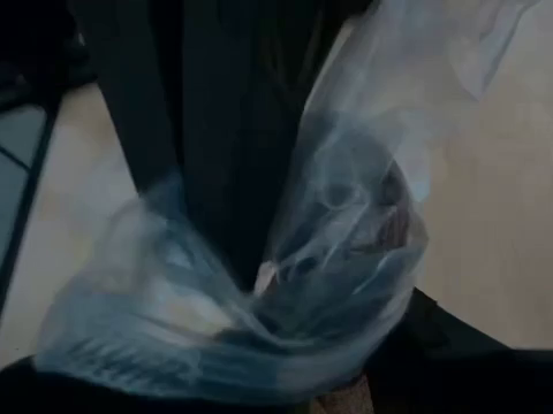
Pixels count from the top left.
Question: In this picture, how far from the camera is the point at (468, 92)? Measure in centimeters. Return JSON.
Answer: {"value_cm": 31.5}

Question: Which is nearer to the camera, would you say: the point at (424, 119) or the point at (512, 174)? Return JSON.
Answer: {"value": "point at (512, 174)"}

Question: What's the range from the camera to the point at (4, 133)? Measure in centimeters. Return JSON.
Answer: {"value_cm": 50.8}

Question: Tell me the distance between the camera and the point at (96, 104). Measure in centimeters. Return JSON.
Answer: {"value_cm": 47.7}

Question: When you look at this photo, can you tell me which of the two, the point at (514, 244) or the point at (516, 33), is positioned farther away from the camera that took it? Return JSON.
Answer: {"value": "point at (516, 33)"}

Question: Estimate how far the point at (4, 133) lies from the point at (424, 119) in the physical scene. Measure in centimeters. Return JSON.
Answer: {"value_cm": 52.3}

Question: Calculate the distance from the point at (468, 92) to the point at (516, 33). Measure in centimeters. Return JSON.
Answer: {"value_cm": 8.4}

